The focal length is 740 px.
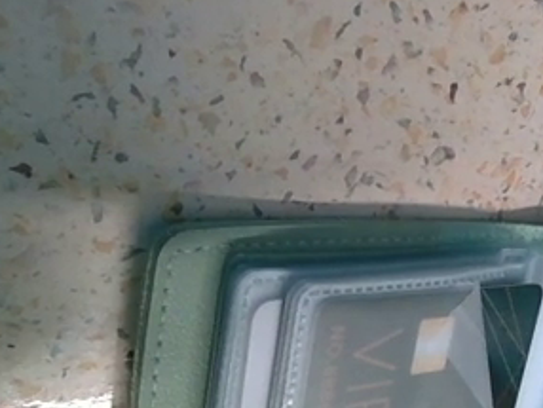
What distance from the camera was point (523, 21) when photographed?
0.461 feet

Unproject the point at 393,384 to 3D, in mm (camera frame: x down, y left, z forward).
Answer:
(32, -22, 128)

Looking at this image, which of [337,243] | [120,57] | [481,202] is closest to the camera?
[120,57]

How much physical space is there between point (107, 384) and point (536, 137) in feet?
0.319

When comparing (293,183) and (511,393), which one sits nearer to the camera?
(293,183)

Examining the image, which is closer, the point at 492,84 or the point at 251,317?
the point at 251,317

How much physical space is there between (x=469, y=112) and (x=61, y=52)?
75mm

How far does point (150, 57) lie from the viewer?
0.359 feet

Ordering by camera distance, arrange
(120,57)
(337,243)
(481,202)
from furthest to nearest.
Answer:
(481,202)
(337,243)
(120,57)

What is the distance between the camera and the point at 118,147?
11.0cm

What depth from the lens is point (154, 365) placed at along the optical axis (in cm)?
11.7

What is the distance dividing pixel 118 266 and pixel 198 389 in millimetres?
24

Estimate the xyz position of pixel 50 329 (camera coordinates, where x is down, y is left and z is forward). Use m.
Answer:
(0.019, 0.033, 0.113)

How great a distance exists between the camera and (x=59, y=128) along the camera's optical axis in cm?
10.6

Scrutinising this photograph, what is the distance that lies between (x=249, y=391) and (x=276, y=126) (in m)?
0.043

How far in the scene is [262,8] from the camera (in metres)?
0.115

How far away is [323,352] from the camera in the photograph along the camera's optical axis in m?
0.119

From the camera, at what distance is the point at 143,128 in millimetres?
112

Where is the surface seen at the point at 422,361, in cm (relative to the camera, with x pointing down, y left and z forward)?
(2.8, -2.7, 13.0)

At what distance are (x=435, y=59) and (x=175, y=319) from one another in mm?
65

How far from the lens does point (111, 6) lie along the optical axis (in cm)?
10.5

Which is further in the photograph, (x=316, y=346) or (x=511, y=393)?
(x=511, y=393)

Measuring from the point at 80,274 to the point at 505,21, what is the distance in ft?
0.292
